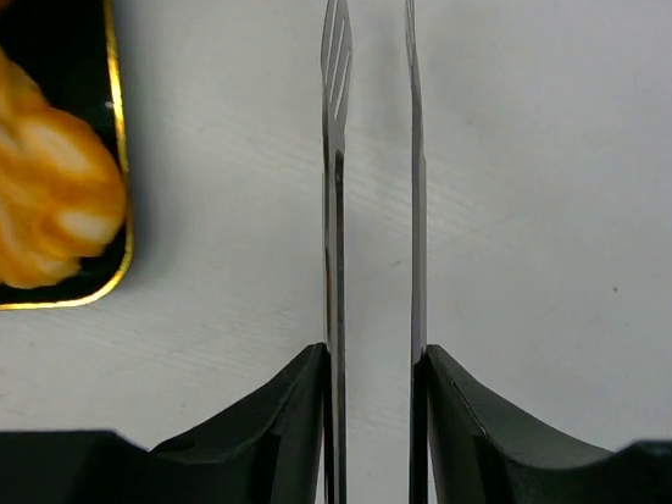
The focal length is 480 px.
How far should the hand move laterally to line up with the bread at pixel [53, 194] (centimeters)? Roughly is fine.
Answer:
left: 13 centimeters
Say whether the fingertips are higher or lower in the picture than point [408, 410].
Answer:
higher
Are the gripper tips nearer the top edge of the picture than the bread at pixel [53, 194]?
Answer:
no
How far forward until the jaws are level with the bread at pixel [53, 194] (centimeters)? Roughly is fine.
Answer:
7 centimeters
